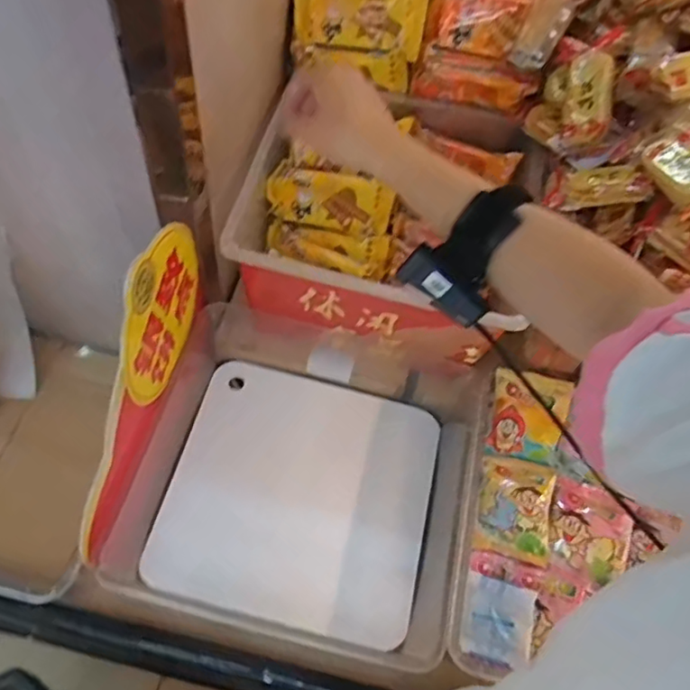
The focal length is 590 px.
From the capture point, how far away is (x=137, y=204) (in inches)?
21.10

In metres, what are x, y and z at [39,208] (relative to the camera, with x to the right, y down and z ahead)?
(-0.293, -0.127, 0.564)

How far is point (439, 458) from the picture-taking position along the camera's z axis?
0.642m

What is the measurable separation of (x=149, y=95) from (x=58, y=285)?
0.953ft

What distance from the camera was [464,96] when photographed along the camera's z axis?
0.696 m

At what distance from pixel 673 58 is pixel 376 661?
1.892 feet

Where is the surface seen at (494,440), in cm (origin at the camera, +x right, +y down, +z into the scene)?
(14.8, 9.8, 58.7)

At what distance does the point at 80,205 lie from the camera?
0.550 meters

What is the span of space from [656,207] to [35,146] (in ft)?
1.734

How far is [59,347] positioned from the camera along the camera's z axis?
71.6 cm

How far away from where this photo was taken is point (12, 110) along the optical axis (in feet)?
1.561

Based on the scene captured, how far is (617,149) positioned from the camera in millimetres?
578

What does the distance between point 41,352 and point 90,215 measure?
23.6 centimetres

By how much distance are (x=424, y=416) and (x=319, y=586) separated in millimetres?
229

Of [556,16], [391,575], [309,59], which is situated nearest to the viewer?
[391,575]

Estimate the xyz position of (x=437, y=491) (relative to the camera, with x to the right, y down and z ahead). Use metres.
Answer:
(0.096, 0.157, 0.613)

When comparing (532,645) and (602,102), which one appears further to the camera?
(602,102)

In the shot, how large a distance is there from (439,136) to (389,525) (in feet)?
1.482

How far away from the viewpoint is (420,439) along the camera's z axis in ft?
2.140

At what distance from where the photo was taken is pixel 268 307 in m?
0.637

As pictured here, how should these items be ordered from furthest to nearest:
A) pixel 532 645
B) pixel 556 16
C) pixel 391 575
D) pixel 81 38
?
pixel 556 16, pixel 391 575, pixel 532 645, pixel 81 38

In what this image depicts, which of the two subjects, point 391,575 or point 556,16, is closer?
point 391,575

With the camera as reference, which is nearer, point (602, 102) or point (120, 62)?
point (120, 62)
